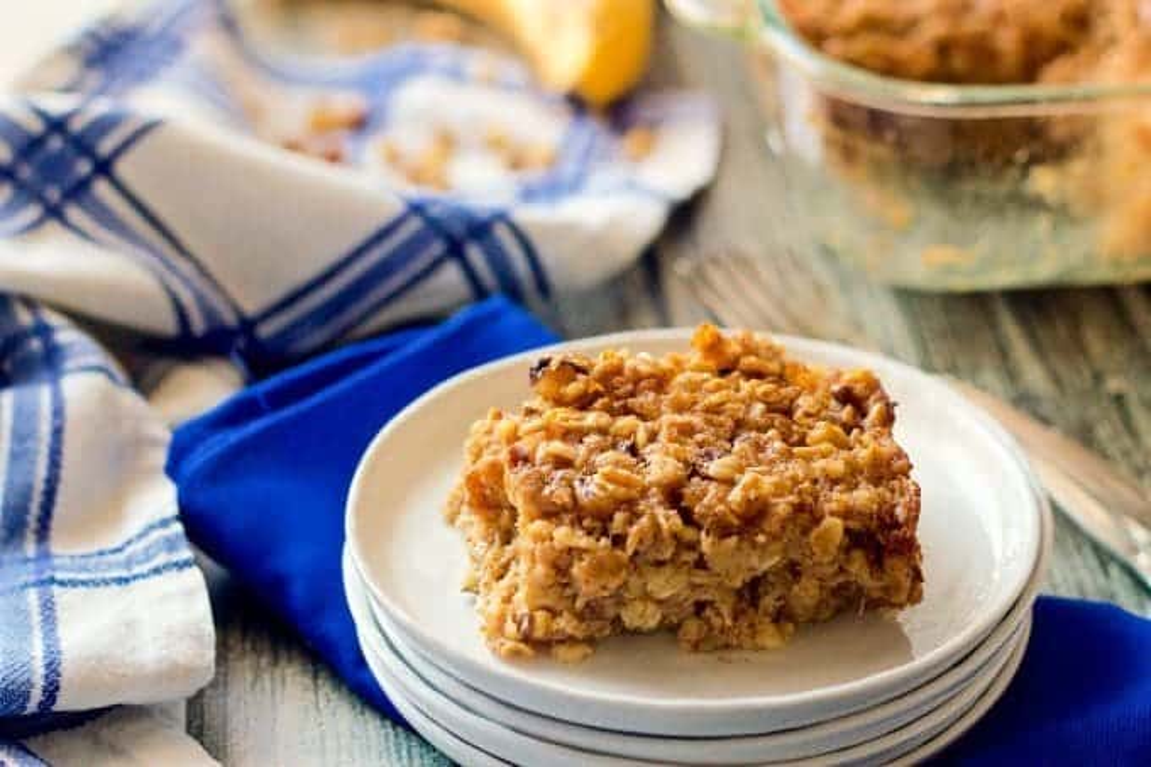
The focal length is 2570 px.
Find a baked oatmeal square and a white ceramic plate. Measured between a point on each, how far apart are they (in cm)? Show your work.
Baked oatmeal square: pixel (684, 502), depth ≈ 56.2 cm
White ceramic plate: pixel (723, 681), depth ≈ 56.1 cm
Offset across the image ≈ 4.0 cm
Depth offset = 56.2 - 56.1 = 0.1 cm
Total distance = √(offset across the image² + depth offset²) = √(4.0² + 0.1²) = 4.0 cm
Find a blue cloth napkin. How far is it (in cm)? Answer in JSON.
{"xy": [310, 468], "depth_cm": 66.7}
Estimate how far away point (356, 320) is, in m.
0.79
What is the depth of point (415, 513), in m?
0.62
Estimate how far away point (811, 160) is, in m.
0.81
